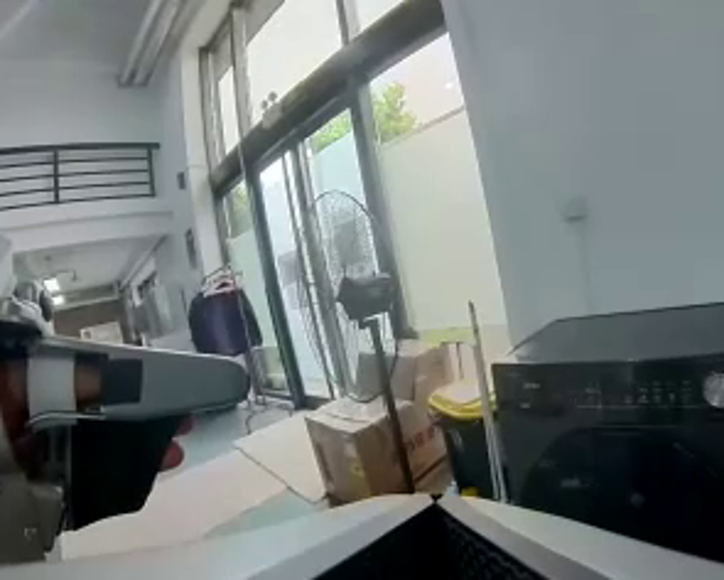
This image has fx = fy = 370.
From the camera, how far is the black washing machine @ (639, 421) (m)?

Approximately 0.55 m.

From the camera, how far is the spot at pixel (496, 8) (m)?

Approximately 1.35 m.

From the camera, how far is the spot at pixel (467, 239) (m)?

Approximately 1.99 m.

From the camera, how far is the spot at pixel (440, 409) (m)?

Approximately 1.48 m.

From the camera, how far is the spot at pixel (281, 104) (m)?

Approximately 3.01 m.

